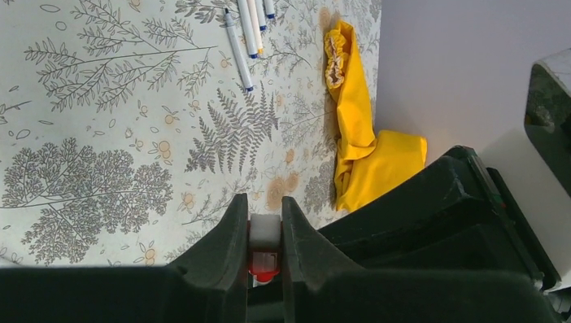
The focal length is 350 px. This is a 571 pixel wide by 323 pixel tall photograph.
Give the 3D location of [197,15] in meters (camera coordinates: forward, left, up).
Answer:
(0.315, 0.081, 0.134)

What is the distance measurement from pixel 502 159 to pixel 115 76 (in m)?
0.253

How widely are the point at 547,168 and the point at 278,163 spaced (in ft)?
1.137

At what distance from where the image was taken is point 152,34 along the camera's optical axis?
0.914 ft

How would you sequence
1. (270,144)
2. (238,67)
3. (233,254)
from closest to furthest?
(233,254) → (238,67) → (270,144)

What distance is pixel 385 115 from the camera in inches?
31.43

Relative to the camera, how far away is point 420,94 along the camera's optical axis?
75.0cm

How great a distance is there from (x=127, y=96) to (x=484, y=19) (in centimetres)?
67.0

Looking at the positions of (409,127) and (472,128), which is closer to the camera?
(472,128)

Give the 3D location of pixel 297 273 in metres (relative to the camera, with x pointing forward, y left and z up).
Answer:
(0.069, -0.002, -0.022)

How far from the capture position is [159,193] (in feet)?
1.003

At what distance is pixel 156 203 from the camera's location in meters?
0.305

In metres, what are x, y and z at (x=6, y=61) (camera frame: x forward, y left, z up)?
(0.199, 0.166, 0.059)

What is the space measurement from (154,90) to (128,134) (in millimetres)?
43

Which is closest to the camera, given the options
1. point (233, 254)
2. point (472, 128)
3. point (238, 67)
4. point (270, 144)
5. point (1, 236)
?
point (233, 254)

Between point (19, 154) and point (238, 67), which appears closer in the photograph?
point (19, 154)

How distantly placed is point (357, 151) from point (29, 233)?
0.470 m

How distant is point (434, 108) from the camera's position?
0.738m

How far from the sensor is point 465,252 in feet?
0.407

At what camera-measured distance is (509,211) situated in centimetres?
13.9

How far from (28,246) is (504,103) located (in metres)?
0.752

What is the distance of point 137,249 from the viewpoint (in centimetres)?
29.4

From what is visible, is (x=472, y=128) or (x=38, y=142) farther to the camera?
(x=472, y=128)
